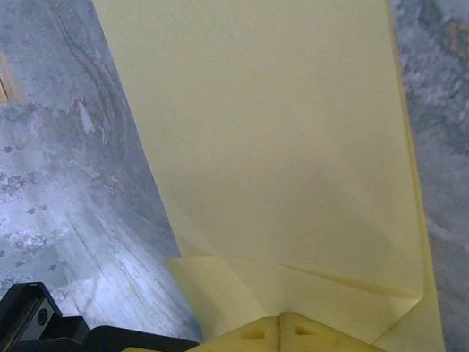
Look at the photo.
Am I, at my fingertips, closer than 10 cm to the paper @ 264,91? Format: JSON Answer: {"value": true}
